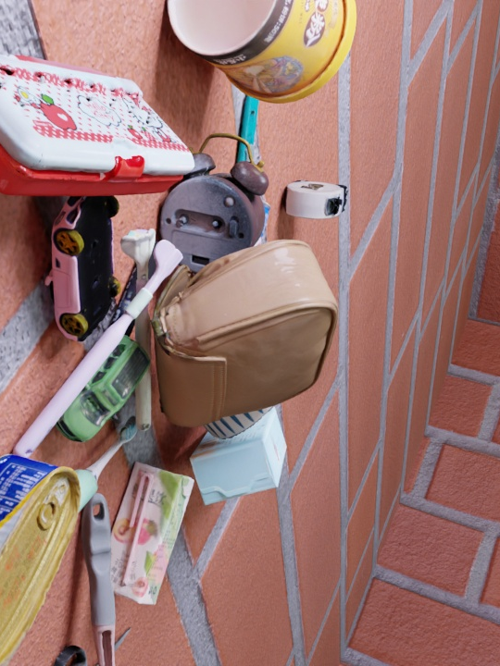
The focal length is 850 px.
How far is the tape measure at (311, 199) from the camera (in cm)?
97.6
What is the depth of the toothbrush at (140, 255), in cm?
67.5
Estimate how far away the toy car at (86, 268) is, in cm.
57.9
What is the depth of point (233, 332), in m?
0.645
